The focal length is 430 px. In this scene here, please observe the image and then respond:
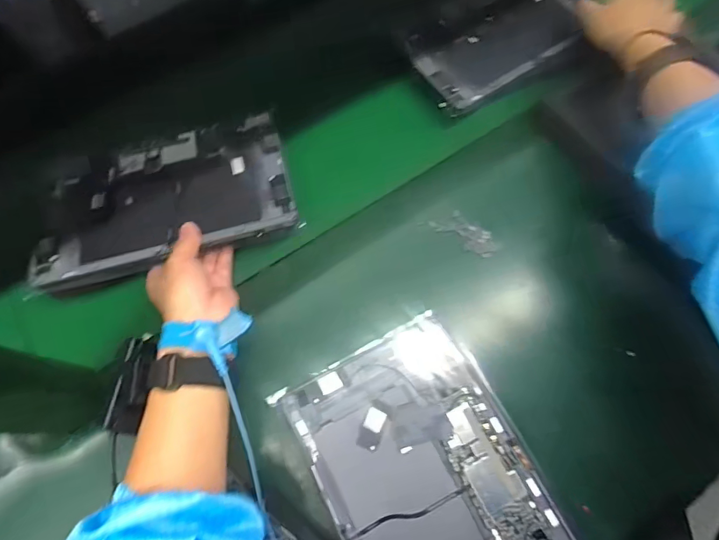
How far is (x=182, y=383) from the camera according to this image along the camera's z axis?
0.31 m

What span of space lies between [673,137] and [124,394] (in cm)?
46.3

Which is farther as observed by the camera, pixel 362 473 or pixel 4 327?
pixel 4 327

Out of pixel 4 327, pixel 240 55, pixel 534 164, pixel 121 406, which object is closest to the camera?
pixel 121 406

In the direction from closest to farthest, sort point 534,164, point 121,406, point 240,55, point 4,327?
1. point 121,406
2. point 4,327
3. point 534,164
4. point 240,55

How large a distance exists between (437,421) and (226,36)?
0.58 m

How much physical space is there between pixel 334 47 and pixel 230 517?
23.30 inches

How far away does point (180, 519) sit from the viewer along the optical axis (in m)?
0.27

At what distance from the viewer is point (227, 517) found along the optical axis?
27.8cm

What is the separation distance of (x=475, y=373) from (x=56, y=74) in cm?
61.5

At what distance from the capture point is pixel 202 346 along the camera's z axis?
316 mm

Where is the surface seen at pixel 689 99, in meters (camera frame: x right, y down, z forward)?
(0.282, -0.145, 0.365)

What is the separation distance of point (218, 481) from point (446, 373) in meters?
0.21

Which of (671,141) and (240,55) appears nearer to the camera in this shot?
(671,141)

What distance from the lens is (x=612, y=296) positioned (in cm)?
44.1

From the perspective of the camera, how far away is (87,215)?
1.423 ft

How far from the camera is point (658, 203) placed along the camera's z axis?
1.183 feet

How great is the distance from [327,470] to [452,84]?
1.422ft

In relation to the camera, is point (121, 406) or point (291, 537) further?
point (291, 537)

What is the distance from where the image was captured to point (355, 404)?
0.39 meters

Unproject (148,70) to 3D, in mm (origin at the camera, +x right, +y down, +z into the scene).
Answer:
(-287, -271, 576)

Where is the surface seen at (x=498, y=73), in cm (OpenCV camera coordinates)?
(16.4, -23.3, 50.5)

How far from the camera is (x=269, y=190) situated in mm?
442
